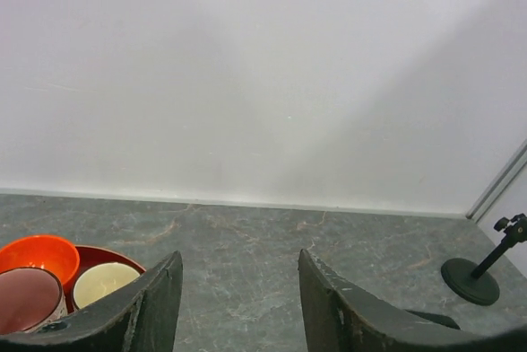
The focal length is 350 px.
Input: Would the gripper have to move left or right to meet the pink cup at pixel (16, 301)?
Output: Left
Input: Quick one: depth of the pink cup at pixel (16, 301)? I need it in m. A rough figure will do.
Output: About 0.37 m
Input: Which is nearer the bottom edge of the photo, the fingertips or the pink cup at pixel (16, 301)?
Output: The pink cup at pixel (16, 301)
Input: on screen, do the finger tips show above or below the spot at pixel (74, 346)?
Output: Above
